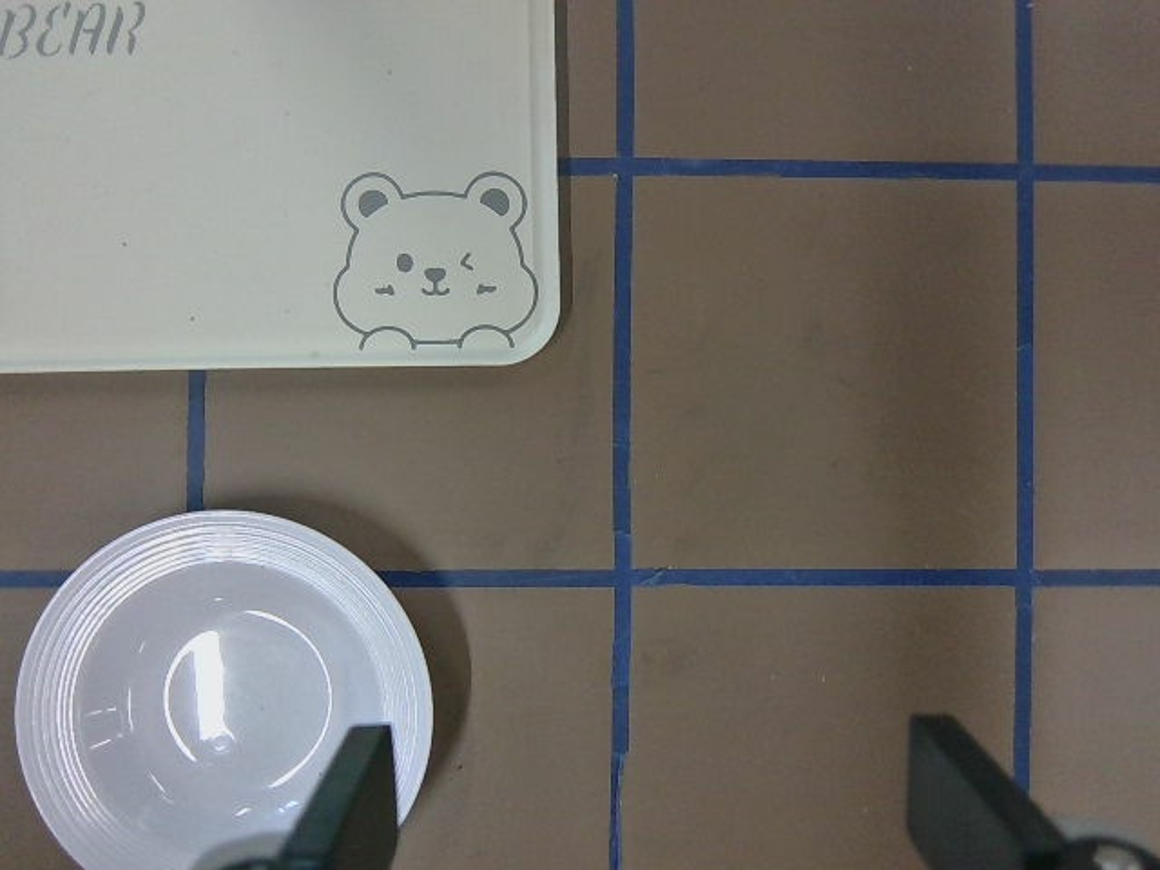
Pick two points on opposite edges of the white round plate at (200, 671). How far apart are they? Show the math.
True span ≈ 22.0 cm
Opposite edges: (17, 721), (421, 651)
Span in the image = √((421 − 17)² + (721 − 651)²) = 410 px
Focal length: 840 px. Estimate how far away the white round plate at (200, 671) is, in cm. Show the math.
Depth = focal length × true span ÷ span in the image = 840 × 22.0 ÷ 410 = 45.1 cm
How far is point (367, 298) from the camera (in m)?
0.485
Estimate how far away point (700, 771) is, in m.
0.496
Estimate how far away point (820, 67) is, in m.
0.493
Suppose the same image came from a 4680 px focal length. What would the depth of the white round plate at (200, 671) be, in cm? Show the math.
Depth = focal length × true span ÷ span in the image = 4680 × 22.0 ÷ 410 = 251.1 cm
